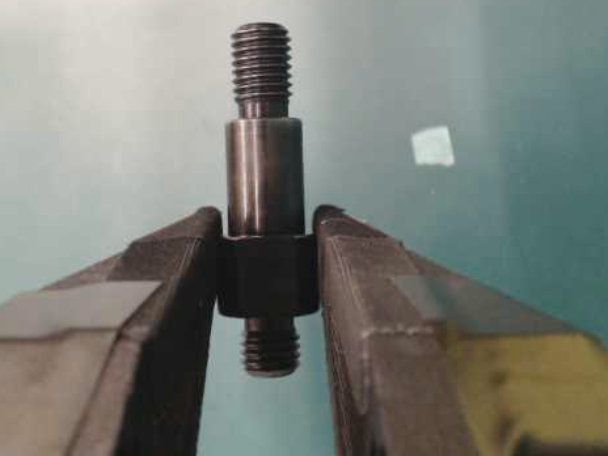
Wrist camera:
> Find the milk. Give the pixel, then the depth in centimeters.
I don't see any milk in this image.
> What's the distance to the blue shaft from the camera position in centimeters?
I can't tell, because I don't see any blue shaft.
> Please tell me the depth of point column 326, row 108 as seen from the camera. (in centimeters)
I'd say 27.3 centimeters.
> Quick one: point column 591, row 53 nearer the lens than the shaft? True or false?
False.
